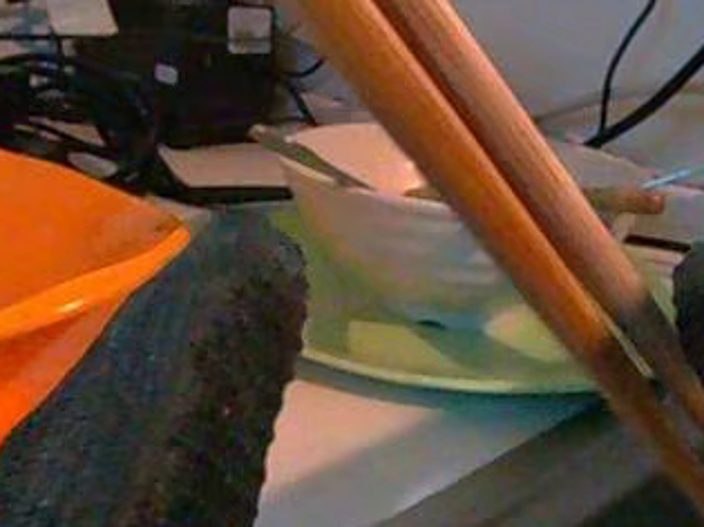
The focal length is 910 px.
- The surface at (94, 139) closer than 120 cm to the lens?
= Yes
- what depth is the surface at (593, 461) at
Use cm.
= 28.7
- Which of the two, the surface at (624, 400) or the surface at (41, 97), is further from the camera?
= surface at (41, 97)
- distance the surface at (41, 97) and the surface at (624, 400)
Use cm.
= 51.0
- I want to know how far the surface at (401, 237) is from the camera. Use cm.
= 32.2
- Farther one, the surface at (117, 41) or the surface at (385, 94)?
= surface at (117, 41)
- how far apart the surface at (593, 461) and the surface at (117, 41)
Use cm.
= 49.9
